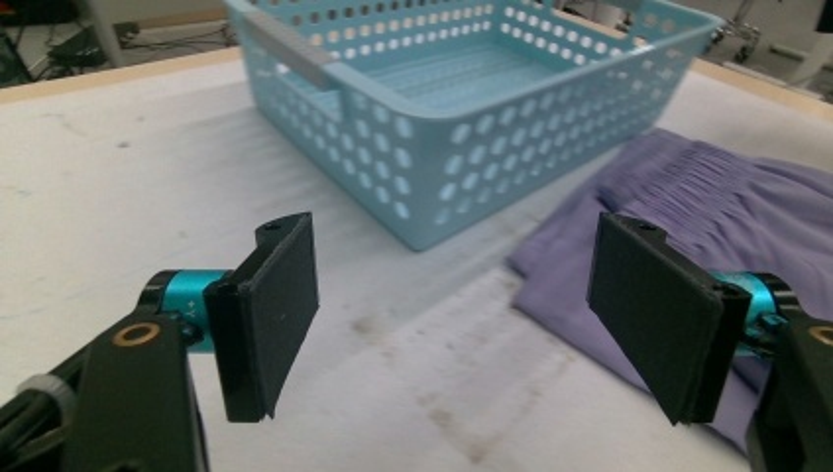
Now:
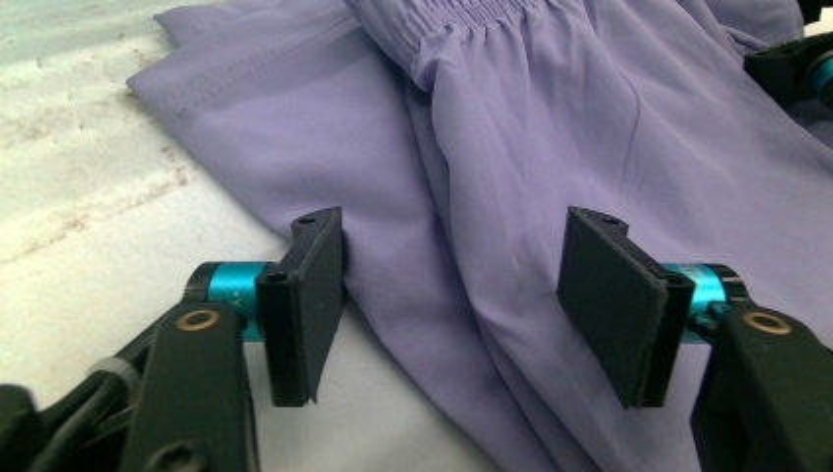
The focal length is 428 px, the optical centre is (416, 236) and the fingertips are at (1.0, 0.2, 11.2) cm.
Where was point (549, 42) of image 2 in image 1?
[740, 239]
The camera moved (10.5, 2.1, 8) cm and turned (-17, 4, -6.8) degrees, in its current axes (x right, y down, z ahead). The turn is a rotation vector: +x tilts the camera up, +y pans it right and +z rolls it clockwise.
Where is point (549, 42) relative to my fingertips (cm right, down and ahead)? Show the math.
Match in image 1: (740, 239)
Lens distortion: small
Corrected for the turn = (740, 239) rotated by (17, -4, 6.8) degrees = (709, 149)
Parallax in x = 709 - 549 = 160 px
Pixels from centre = 709 - 416 = 293 px
Depth = (focal length * move right - pixels from centre * move ahead) / parallax = (428 * 10.5 - 293 * 8) / 160 = (4494 - 2344) / 160 = 2150 / 160 = 13.4 cm
Right of the camera = (x - centre x) * depth / focal length = (549 - 416) * 13.4 / 428 = 4.2 cm
Down from the camera = (y - centre y) * depth / focal length = (42 - 236) * 13.4 / 428 = -6.1 cm
From the fingertips = (right, down, depth) - fingertips = (4.2, -6.1, 13.4) - (1.0, 0.2, 11.2) = (3.2, -6.3, 2.2) cm
Between the fingers? no
